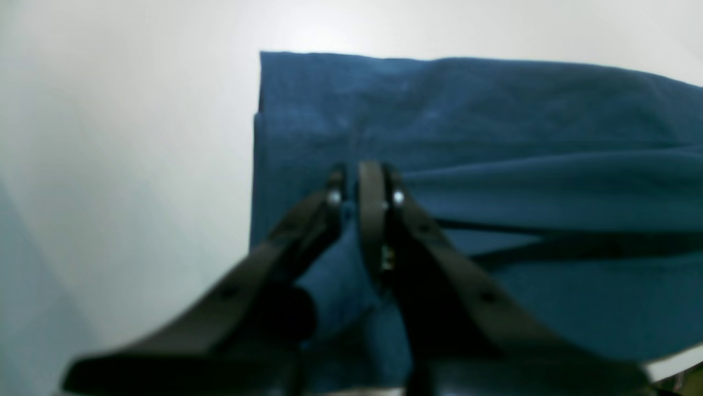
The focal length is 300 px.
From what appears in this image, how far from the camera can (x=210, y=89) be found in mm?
144

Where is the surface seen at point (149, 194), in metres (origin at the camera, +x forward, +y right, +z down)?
(0.136, -0.095, -0.003)

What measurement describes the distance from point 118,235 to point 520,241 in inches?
7.43

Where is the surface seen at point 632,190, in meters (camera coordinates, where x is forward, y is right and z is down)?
(0.157, 0.146, -0.006)

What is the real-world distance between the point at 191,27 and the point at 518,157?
0.18m

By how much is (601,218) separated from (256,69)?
7.58 inches

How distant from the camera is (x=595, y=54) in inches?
7.20

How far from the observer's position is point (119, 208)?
0.13 m

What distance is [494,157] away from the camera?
6.19 inches

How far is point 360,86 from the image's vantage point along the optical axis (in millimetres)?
154

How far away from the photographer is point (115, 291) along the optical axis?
129mm

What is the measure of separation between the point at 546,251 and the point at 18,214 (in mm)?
246

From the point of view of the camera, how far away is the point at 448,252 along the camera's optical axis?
78mm

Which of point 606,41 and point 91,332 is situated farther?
point 606,41

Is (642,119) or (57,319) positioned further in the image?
(642,119)

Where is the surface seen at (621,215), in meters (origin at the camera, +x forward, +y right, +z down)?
(0.155, 0.139, 0.007)

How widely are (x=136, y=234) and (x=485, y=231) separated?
0.16 m

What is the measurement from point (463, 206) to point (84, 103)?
0.600ft

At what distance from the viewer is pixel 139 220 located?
0.439ft

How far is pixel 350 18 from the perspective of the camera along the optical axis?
0.529 feet
